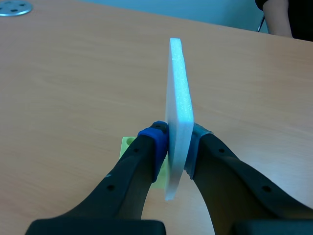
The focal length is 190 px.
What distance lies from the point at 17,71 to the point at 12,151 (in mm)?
136

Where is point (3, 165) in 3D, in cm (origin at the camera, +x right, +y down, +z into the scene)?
(-14.7, 4.1, 18.0)

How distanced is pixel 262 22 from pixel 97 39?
2.376 ft

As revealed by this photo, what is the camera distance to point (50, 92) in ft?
0.80

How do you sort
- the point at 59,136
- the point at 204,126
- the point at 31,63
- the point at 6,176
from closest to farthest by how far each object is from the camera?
1. the point at 6,176
2. the point at 59,136
3. the point at 204,126
4. the point at 31,63

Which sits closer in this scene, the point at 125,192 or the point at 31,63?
the point at 125,192

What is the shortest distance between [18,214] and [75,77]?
175 mm

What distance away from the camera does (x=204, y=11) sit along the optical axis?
2.346 feet

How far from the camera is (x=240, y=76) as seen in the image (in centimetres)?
29.6

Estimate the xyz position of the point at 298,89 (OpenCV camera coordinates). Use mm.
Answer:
(212, -48, 287)

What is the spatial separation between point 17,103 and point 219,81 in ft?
0.89

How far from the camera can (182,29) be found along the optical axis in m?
0.38

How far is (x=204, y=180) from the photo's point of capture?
94 mm

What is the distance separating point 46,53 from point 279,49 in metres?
0.41

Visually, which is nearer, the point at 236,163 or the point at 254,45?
the point at 236,163

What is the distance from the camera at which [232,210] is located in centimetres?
7.1

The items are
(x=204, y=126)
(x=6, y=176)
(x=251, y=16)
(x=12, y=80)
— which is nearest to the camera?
(x=6, y=176)

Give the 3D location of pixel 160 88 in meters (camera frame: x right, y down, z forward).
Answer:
(0.003, -0.045, 0.263)

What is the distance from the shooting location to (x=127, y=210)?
0.218 ft

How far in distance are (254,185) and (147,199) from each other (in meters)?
0.12

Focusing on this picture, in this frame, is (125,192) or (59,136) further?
(59,136)

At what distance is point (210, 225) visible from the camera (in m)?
0.16

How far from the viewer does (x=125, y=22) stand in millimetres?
386
